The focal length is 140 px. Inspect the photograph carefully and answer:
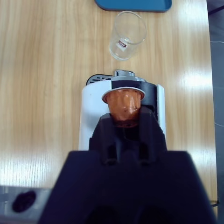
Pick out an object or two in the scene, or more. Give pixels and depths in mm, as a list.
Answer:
- orange coffee capsule [124,105]: 105 mm

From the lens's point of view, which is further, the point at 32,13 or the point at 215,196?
the point at 215,196

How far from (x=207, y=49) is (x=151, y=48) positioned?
0.218 meters

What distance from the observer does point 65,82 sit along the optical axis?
33.5 cm

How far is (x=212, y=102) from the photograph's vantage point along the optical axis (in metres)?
0.428

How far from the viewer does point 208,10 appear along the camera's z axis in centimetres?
144.6

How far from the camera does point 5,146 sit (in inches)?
11.70

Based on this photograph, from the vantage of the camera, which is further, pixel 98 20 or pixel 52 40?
pixel 98 20

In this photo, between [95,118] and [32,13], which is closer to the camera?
[95,118]

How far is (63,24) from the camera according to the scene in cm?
34.7

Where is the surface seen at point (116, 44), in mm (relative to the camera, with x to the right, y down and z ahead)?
(11, -149, 314)

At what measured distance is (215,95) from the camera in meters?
1.364

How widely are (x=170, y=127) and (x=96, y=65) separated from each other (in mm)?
262

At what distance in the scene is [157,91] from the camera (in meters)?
0.149

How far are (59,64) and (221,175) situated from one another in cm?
175.3

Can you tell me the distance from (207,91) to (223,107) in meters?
1.296

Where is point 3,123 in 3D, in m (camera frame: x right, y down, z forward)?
(-0.218, 0.023, 0.301)

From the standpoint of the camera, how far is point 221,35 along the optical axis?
4.823 ft
